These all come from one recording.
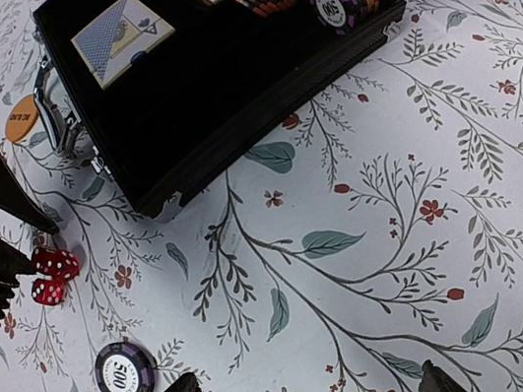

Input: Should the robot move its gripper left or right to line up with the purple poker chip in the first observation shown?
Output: Left
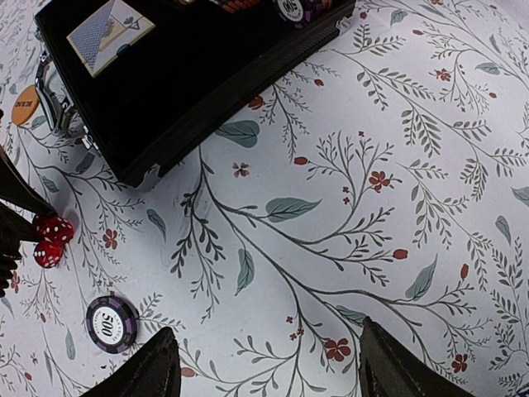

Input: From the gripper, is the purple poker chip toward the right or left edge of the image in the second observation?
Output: Left
